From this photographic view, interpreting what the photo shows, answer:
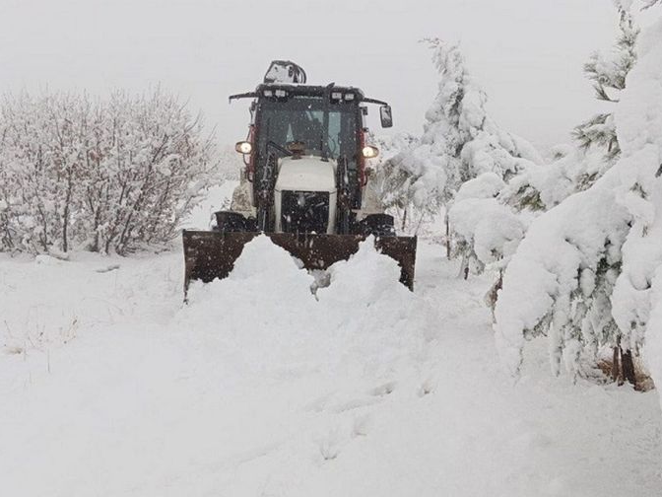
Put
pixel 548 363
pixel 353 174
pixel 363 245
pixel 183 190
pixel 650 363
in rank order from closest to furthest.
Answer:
pixel 650 363, pixel 548 363, pixel 363 245, pixel 353 174, pixel 183 190

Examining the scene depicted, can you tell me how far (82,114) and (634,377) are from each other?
9808 millimetres

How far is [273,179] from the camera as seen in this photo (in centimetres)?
758

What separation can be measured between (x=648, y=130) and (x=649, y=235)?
0.48m

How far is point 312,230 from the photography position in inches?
295

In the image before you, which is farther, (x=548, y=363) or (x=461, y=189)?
(x=461, y=189)

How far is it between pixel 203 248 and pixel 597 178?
167 inches

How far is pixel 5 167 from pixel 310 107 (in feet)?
18.1

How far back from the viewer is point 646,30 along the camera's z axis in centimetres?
274

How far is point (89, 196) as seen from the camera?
10465mm

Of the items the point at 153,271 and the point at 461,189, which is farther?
the point at 153,271

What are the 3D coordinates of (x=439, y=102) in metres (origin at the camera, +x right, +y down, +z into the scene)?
(2.34, -3.14, 12.05)

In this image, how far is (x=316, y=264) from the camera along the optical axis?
21.5 feet

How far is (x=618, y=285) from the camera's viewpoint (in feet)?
8.43

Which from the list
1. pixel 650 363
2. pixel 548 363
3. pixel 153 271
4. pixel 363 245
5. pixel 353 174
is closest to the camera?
pixel 650 363

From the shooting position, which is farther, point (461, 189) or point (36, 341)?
point (461, 189)

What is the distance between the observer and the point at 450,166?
11.8m

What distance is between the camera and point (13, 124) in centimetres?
1015

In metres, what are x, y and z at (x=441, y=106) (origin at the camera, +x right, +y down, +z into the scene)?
(2.38, -3.03, 12.04)

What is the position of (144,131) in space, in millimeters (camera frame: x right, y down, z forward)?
(-3534, -2213, 10758)

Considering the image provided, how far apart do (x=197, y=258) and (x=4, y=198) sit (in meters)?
5.11

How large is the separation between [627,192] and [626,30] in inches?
78.7

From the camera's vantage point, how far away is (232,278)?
6200mm
